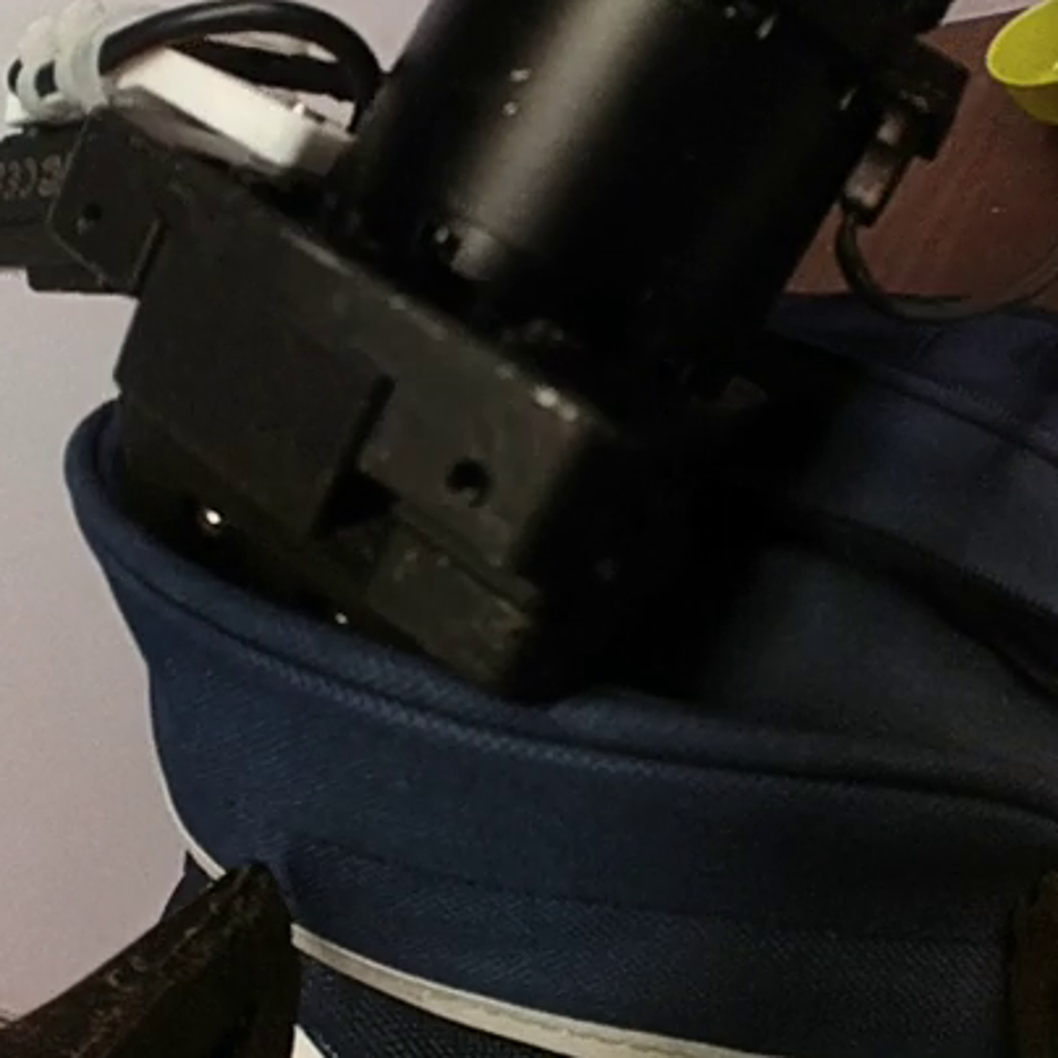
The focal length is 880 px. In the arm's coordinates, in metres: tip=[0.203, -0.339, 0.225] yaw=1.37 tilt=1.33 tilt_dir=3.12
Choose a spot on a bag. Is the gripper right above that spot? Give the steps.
Bag: pixel (635, 928)
Spot straight below the gripper: (657, 928)
Error right in the picture: about 0.006 m (measured in the arm's xy plane; from this camera angle, the point appears left of the landing spot)
Error up in the picture: about -0.005 m
Picture right, in the arm's axes = (cos(yaw), sin(yaw)) = (cos(1.37), sin(1.37)) = (0.199, 0.980)
Picture up, in the arm's axes = (-sin(yaw), cos(yaw)) = (-0.980, 0.199)
Move = error right * picture right + error up * picture up = 0.006 * (0.199, 0.980) + (-0.005) * (-0.980, 0.199) = (0.006, 0.005) m
Goal = tip + move = (0.203, -0.339) + (0.006, 0.005) = (0.209, -0.334) m
Distance to move = sqrt(0.006^2 + 0.005^2) = 0.008 m
Lined up (within 0.02 m)? 0.008 < 0.02, so yes
